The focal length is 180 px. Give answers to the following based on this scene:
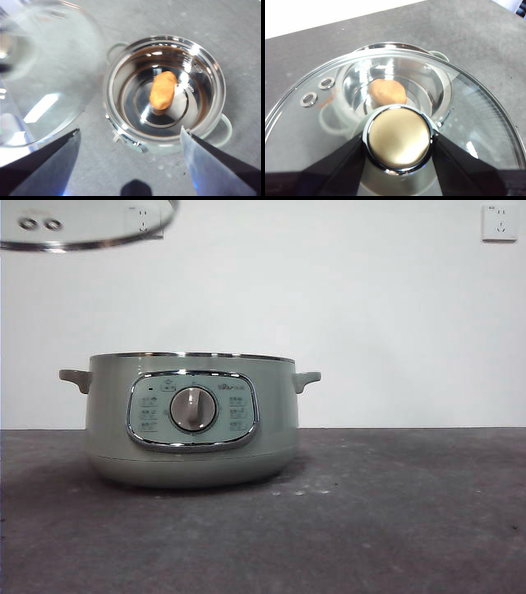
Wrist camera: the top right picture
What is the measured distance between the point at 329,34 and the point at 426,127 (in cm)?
65.3

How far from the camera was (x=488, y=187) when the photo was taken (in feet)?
0.203

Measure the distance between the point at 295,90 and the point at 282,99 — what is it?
0.046 ft

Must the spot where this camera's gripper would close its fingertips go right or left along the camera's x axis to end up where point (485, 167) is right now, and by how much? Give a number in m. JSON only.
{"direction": "right", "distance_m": 0.038}

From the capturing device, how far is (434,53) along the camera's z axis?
0.455m

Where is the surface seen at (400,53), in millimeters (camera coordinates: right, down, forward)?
(2, -52, 213)

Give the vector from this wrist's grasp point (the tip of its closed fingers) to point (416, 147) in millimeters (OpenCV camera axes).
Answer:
(10, 1, -27)

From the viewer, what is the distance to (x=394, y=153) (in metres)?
0.103

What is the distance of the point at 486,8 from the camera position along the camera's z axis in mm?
860

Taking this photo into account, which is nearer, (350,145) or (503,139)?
(350,145)

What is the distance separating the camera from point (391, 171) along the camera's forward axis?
0.102 meters

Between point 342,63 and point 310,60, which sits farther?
point 310,60

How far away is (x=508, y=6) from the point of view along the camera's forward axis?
1354 millimetres

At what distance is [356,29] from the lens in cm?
68.7

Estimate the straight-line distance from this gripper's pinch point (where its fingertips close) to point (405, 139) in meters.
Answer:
0.026

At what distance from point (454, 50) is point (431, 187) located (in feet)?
1.657

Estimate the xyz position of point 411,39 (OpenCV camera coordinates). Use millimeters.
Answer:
(48, -215, 675)

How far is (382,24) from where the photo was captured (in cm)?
72.0

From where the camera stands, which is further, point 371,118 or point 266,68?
point 266,68

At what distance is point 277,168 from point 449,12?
82.6 centimetres

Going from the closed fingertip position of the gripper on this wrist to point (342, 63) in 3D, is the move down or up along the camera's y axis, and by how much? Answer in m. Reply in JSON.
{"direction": "up", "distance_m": 0.064}

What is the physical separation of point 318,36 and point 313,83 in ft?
1.756

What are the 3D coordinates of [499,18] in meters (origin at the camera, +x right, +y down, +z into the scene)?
(0.444, -0.347, 0.812)

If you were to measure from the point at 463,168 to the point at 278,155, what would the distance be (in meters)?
0.426

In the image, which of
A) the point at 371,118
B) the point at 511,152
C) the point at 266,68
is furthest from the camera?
the point at 266,68

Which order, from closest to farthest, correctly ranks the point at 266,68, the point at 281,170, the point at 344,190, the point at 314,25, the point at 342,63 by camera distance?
the point at 344,190 → the point at 342,63 → the point at 281,170 → the point at 266,68 → the point at 314,25

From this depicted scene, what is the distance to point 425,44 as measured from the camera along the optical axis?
0.667 meters
